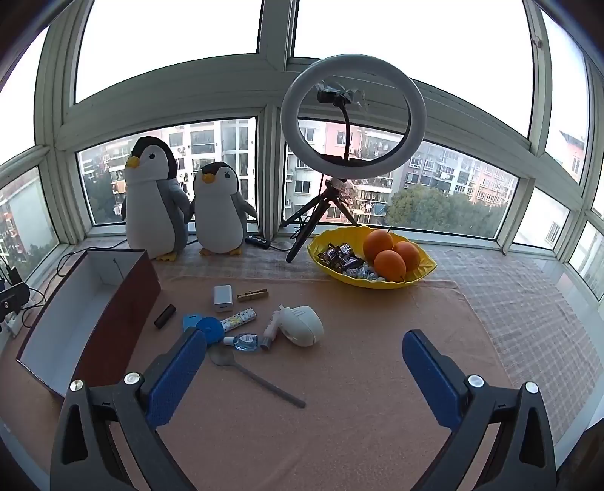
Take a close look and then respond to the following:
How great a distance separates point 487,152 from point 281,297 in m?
0.704

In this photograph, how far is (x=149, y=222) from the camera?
458mm

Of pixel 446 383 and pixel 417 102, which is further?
pixel 417 102

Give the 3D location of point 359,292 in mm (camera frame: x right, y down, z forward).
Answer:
(119, 62, 477)

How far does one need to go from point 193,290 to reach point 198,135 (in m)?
0.384

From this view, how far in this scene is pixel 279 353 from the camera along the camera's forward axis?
34.9 centimetres

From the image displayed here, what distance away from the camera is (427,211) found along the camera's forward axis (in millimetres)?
664

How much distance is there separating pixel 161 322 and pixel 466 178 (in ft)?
2.979

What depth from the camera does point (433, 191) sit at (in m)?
0.622

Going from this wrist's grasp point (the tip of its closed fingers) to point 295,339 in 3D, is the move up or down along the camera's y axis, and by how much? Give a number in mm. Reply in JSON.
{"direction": "down", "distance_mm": 80}

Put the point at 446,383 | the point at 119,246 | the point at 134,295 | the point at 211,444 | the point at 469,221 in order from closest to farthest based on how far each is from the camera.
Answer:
1. the point at 446,383
2. the point at 211,444
3. the point at 134,295
4. the point at 119,246
5. the point at 469,221

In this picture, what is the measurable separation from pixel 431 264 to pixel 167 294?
0.594 metres

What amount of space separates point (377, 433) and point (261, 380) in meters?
0.184

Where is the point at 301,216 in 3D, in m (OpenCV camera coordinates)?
(-0.005, -0.113, 0.573)

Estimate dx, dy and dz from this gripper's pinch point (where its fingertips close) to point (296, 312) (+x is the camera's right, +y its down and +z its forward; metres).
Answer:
(-0.012, 0.040, 0.224)

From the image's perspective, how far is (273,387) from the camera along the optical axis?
0.300 m

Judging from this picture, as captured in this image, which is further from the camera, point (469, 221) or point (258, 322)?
point (469, 221)

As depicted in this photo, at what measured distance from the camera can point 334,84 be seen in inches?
14.24

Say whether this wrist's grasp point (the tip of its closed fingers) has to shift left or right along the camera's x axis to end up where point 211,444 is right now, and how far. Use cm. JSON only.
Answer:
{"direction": "left", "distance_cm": 12.1}

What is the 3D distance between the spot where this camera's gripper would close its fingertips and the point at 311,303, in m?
0.317

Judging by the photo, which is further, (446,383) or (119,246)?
(119,246)

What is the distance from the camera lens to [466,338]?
0.377 m

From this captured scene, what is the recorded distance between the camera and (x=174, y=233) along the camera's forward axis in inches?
19.65

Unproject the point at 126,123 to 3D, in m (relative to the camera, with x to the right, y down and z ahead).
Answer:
(-0.446, -0.351, 0.380)

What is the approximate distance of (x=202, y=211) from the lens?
1.582 ft

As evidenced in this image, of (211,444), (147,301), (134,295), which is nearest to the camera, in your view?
(211,444)

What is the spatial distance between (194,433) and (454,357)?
17.60 inches
